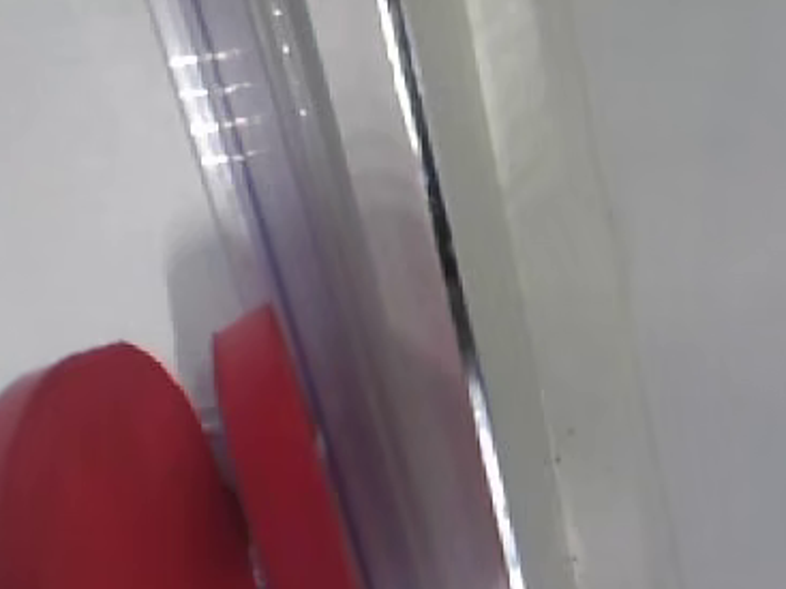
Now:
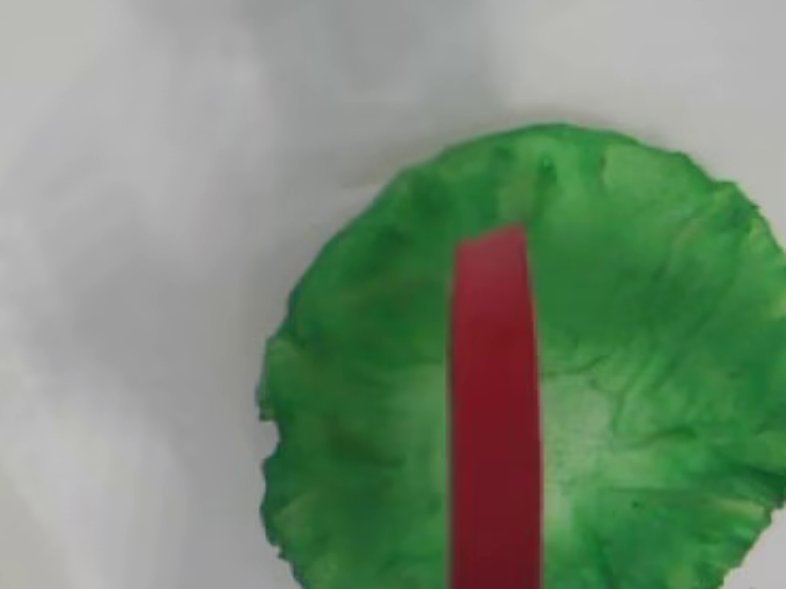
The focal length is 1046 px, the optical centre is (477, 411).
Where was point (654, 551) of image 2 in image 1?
out of view
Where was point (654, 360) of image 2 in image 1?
out of view
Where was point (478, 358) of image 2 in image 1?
moved
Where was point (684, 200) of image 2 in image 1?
out of view
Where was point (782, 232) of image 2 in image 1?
out of view
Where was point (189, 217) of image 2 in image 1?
out of view
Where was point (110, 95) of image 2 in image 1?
out of view
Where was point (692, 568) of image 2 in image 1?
out of view
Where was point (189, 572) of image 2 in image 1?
out of view
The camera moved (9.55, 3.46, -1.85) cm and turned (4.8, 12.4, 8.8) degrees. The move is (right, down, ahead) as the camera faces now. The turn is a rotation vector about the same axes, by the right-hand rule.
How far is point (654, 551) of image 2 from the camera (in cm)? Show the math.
In image 1: out of view, so can't triangulate
Depth ≈ 23.5 cm
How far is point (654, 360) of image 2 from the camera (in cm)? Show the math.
In image 1: out of view, so can't triangulate
Depth ≈ 22.1 cm
